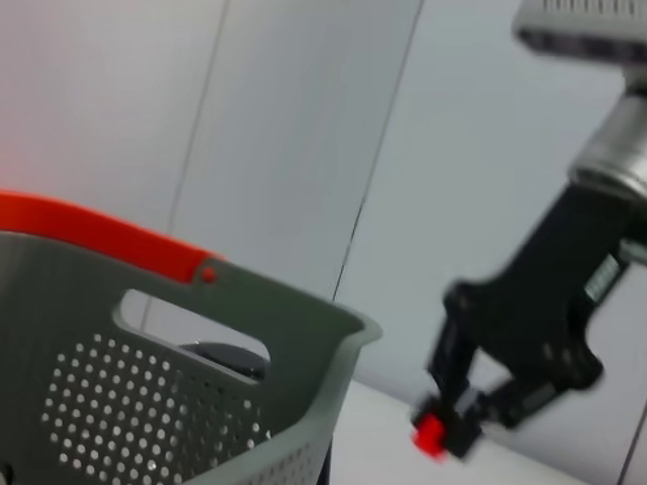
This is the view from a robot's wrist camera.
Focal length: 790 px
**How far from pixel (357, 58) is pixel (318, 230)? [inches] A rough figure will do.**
8

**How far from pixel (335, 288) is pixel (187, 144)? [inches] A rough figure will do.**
15

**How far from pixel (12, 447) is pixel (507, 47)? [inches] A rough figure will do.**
26

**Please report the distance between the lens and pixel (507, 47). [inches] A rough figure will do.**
36

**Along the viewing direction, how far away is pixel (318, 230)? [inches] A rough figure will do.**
36

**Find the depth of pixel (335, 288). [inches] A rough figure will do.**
39

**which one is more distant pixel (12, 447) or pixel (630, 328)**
pixel (630, 328)

